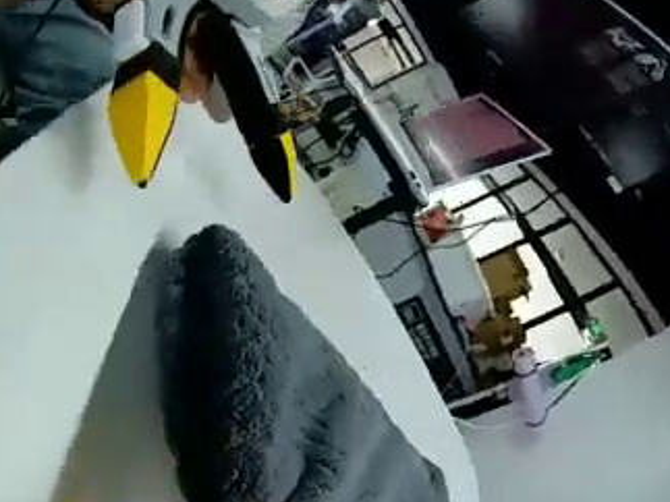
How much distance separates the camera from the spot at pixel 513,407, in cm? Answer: I'd estimate 272.2 cm.
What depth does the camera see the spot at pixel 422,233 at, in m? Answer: Roughly 2.585 m from the viewpoint.
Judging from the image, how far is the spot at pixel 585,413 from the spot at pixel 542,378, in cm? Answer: Roughly 53.2 cm in a straight line.
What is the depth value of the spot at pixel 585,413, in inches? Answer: 96.5 in or so.
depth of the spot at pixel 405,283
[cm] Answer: I'd say 229.6 cm.
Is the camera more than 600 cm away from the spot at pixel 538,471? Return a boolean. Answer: false
